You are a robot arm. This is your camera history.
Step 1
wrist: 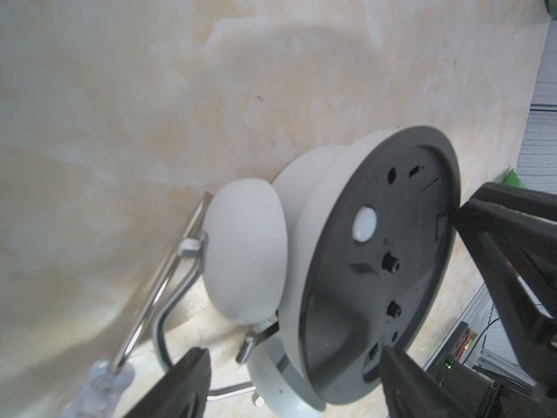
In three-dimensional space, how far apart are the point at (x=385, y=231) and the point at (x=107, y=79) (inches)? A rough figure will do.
4in

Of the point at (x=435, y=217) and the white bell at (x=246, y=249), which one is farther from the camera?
The point at (x=435, y=217)

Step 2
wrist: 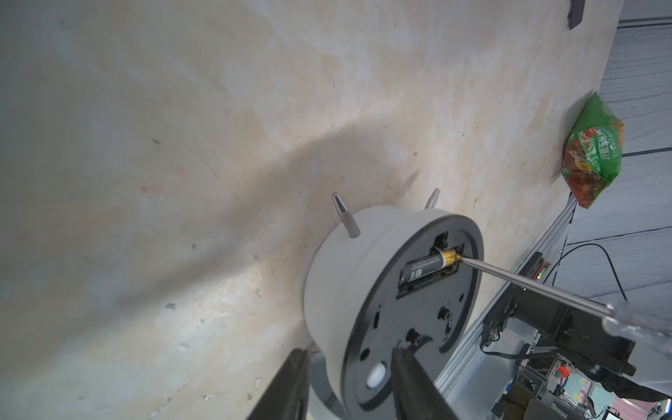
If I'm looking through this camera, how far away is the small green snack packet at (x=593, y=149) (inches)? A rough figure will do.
12in

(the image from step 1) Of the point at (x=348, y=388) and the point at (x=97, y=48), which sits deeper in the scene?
The point at (x=348, y=388)

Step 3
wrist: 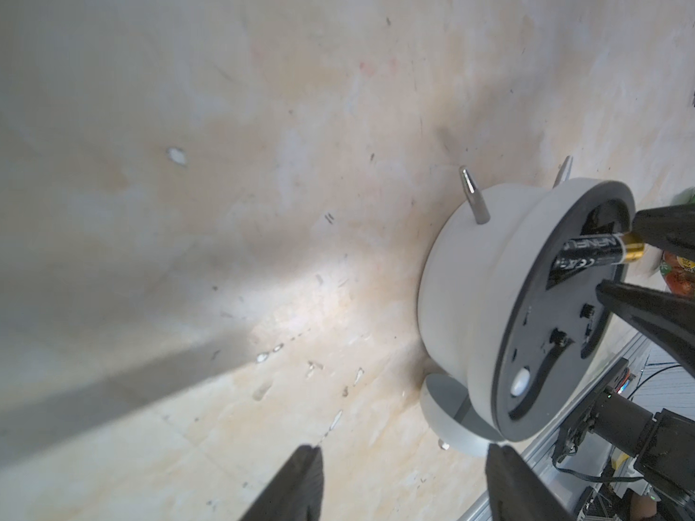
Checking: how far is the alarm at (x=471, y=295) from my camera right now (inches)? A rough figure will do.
4in

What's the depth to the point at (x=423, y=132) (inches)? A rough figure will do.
5in

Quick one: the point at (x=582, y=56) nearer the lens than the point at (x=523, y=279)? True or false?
False

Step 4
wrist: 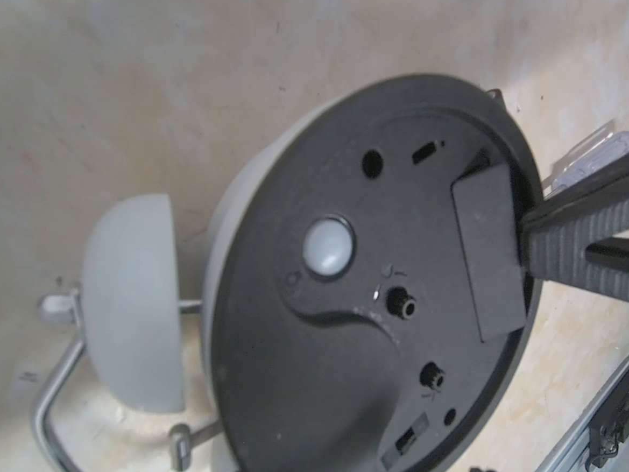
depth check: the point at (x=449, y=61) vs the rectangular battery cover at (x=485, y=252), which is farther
The point at (x=449, y=61)

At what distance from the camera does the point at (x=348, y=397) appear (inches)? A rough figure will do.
3in

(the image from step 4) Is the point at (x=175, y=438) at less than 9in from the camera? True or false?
True

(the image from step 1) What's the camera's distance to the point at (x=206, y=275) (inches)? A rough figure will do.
3in

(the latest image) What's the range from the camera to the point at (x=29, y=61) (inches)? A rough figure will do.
4in

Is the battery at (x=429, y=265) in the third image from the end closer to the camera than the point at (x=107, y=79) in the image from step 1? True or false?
False

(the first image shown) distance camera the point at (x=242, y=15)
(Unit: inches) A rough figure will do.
3in

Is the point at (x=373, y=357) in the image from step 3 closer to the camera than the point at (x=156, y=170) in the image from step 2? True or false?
False

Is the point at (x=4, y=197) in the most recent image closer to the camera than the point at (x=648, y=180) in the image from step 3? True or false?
True

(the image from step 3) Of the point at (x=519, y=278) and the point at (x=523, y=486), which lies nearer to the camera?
The point at (x=523, y=486)

